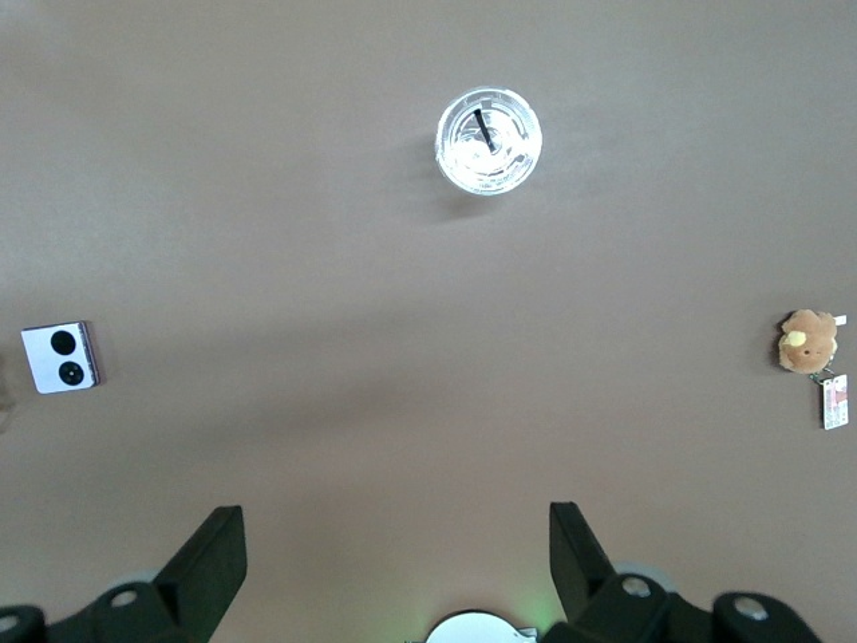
please estimate depth for the phone
Reply in plain English.
=> I'd estimate 645 mm.
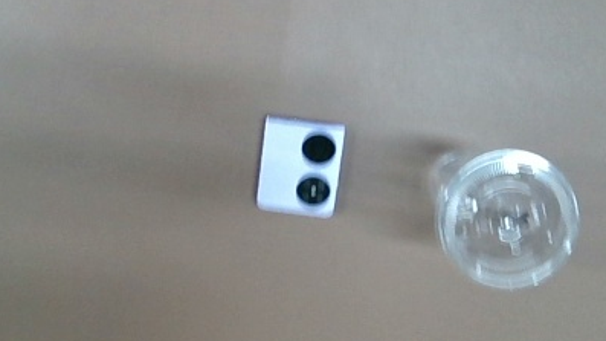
please estimate depth for the phone
Reply in plain English.
=> I'd estimate 563 mm.
